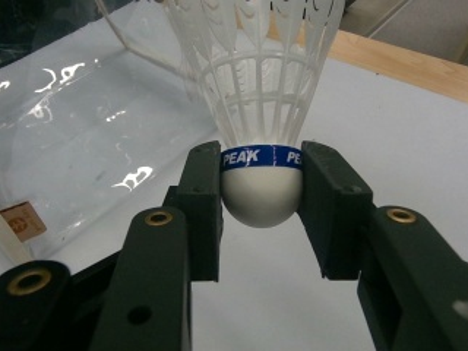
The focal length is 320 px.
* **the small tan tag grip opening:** 1.8 cm
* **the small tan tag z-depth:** 21.0 cm
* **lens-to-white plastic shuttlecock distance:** 9.8 cm
